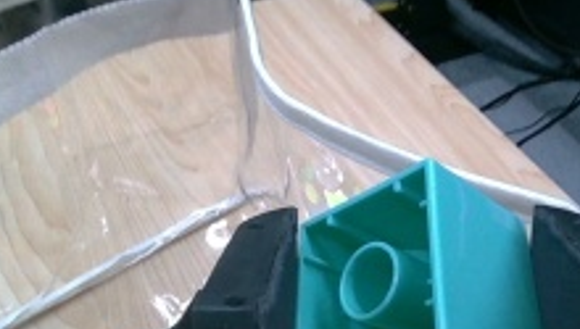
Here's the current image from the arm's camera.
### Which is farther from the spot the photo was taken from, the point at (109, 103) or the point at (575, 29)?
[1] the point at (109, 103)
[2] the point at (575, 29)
2

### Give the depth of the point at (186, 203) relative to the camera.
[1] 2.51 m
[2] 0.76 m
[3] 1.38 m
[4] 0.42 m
4

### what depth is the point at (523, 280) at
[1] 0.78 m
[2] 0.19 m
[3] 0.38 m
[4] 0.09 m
4

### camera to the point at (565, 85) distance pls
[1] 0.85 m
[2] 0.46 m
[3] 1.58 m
3

